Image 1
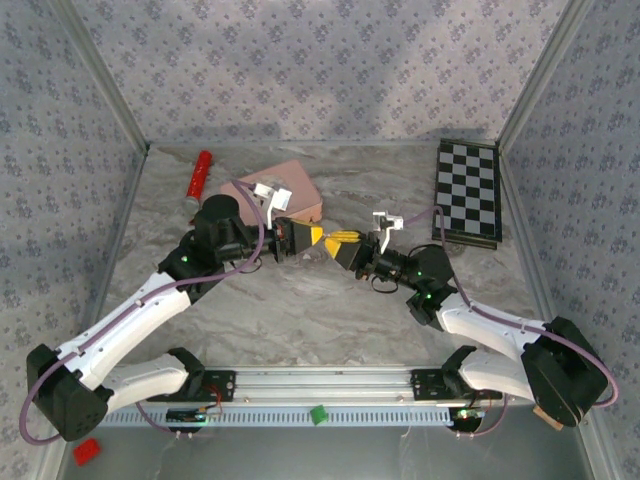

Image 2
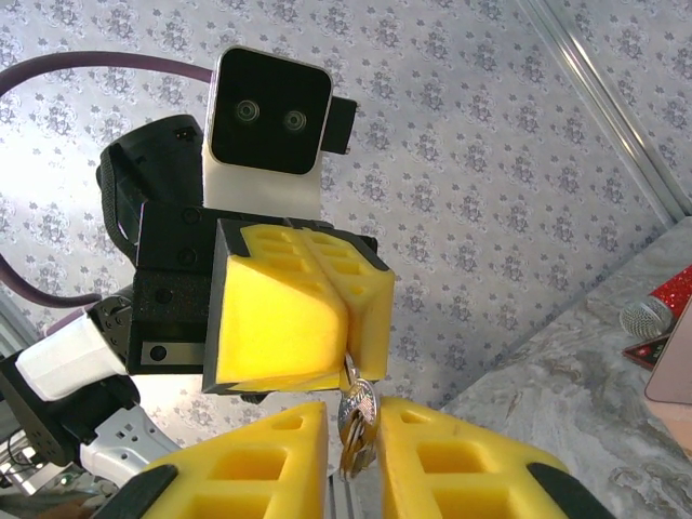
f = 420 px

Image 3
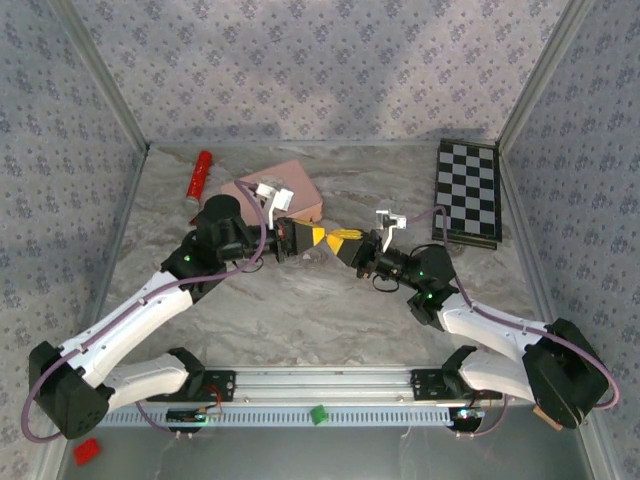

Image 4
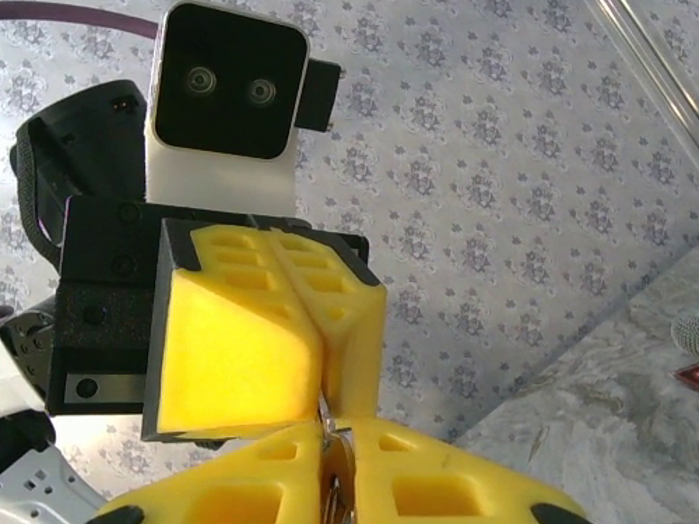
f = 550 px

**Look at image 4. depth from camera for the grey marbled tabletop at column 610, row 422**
54.0 cm.

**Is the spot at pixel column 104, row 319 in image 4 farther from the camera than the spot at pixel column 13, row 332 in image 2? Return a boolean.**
False

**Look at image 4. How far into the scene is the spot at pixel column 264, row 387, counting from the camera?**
9.3 cm.

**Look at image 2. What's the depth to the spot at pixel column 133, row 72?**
65.9 cm.

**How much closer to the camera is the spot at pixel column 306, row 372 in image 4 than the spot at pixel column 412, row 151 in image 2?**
60.5 cm.

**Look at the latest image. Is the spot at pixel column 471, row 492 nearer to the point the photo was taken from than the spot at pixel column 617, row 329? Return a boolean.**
True

